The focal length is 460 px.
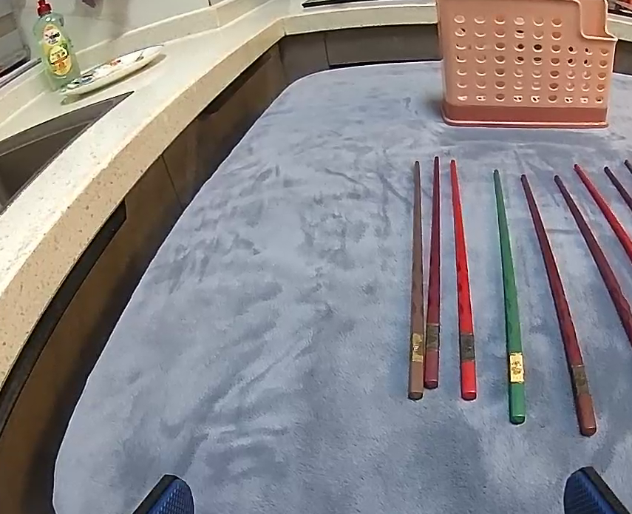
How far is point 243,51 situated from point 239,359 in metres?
0.56

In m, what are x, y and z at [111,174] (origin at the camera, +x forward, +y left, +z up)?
(0.382, 0.185, 0.080)

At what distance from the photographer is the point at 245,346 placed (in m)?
0.27

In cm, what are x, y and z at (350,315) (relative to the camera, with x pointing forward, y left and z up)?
(27.0, -2.0, -3.5)

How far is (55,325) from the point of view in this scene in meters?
0.30

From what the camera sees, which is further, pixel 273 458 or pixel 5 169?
pixel 5 169

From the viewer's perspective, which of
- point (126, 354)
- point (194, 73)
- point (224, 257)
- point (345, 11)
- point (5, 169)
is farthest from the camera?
point (345, 11)

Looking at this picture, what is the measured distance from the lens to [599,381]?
19.7cm

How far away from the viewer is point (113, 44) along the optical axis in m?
0.90

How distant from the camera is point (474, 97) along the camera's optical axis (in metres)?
0.43

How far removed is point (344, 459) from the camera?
0.20 meters

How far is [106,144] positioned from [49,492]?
12.53 inches

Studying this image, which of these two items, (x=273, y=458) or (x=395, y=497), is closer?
(x=395, y=497)

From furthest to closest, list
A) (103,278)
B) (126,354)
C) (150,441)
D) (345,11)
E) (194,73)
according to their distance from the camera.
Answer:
(345,11), (194,73), (103,278), (126,354), (150,441)

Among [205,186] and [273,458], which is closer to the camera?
[273,458]

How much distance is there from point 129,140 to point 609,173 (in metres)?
0.44

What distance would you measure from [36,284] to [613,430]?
37.5 centimetres

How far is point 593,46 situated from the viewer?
1.191 ft

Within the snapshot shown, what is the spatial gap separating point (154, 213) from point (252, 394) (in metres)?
0.30

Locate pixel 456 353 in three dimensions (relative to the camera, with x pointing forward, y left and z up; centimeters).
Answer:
(23.4, -7.6, -5.1)

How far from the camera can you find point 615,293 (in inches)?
9.26

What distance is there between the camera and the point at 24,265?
27.7 cm

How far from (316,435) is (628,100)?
567 millimetres
